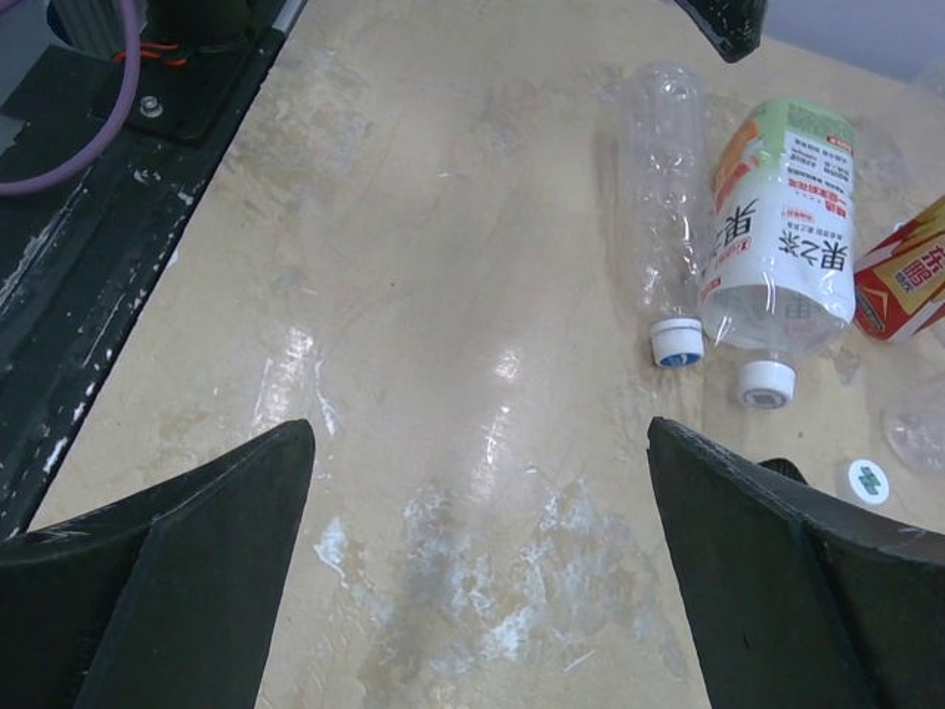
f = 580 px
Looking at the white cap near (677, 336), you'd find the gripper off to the left in this shot.
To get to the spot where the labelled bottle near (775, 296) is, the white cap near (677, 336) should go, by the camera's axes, 54 mm right, 23 mm up and 15 mm back.
